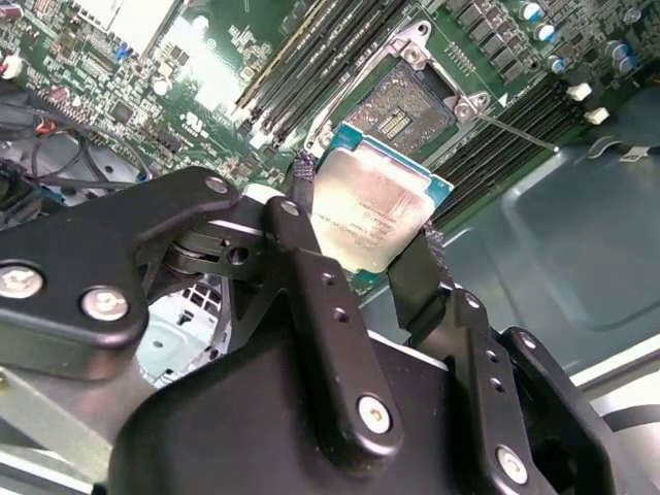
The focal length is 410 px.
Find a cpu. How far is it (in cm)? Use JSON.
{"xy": [376, 207], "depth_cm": 14.2}
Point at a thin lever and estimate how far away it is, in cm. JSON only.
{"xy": [517, 132], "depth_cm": 25.6}
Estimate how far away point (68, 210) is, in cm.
7.3
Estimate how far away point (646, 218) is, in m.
0.195
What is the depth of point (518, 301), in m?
0.221
